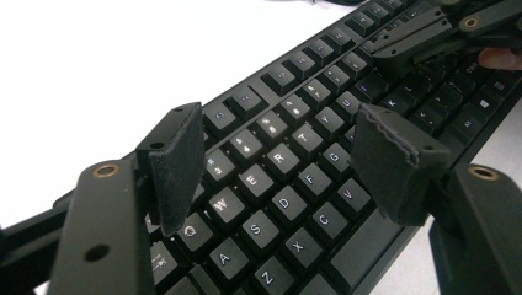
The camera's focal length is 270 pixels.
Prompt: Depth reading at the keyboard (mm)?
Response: 127 millimeters

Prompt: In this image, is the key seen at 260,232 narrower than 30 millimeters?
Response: yes

